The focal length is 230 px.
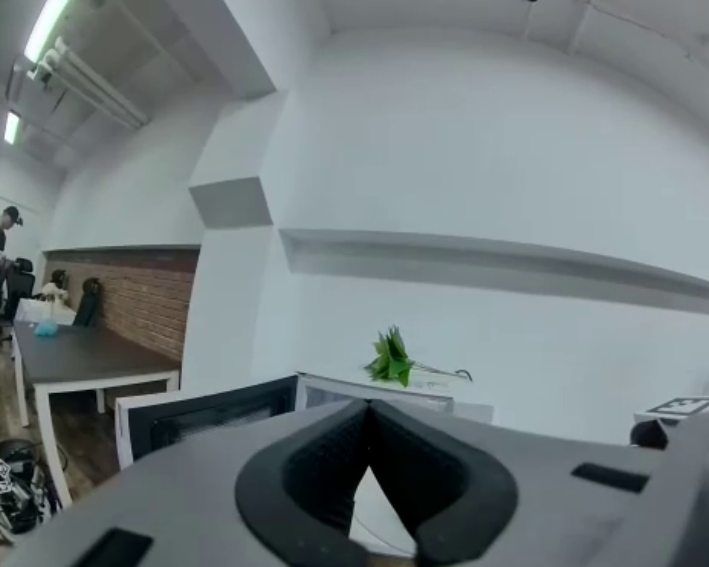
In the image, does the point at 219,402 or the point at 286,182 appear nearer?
the point at 219,402

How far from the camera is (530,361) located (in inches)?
29.36

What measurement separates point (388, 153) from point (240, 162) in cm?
59.4

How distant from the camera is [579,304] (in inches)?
28.84

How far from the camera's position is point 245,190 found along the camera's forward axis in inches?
32.11

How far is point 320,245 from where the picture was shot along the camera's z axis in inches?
40.79

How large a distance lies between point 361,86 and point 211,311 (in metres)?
1.308

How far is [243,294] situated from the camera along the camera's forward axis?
0.859 m

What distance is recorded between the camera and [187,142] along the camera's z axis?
52.06 inches

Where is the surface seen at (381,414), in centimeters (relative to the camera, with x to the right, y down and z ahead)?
(1.1, 5.8, 9.2)

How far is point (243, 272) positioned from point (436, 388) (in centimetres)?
79.9

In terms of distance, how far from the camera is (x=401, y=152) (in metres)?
0.860

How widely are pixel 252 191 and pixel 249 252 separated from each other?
0.786ft

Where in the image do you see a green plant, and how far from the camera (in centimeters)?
[391,356], 52.0 centimeters

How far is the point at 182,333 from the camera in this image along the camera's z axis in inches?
45.84

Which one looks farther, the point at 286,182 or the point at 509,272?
the point at 286,182

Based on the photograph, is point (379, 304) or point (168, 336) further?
point (168, 336)

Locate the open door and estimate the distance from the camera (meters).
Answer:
(210, 419), 0.284 meters

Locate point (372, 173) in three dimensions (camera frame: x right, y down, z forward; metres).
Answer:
(0.066, -0.439, 0.867)
